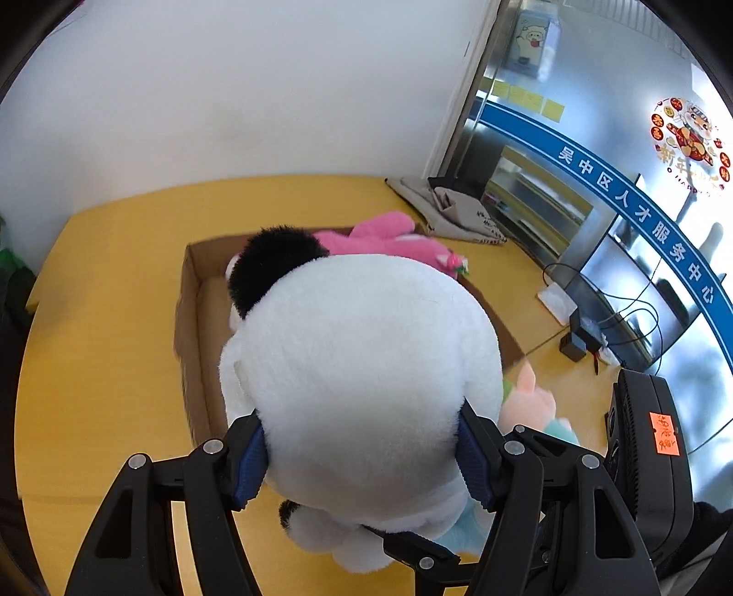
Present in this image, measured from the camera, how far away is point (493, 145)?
856 mm

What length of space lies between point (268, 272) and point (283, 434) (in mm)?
76

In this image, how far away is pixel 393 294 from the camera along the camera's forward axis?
0.11m

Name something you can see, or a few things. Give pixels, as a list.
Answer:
- orange sticker [664, 433]

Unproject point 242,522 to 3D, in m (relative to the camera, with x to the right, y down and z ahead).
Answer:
(-0.125, 0.219, 0.218)

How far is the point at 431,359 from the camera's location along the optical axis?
0.316ft

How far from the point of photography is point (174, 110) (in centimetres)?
46.5

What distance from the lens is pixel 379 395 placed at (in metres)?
0.09

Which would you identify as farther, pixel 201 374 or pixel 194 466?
pixel 201 374

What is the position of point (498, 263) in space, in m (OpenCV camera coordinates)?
(0.392, -0.147, 0.733)

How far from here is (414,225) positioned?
503mm

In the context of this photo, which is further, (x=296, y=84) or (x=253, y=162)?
(x=253, y=162)

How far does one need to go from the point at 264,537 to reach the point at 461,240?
80.3cm

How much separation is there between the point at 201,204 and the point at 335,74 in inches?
20.88

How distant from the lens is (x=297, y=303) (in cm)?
10.6

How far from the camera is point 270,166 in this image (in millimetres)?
751

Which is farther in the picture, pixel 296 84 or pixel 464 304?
pixel 296 84

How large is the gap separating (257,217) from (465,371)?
0.61m
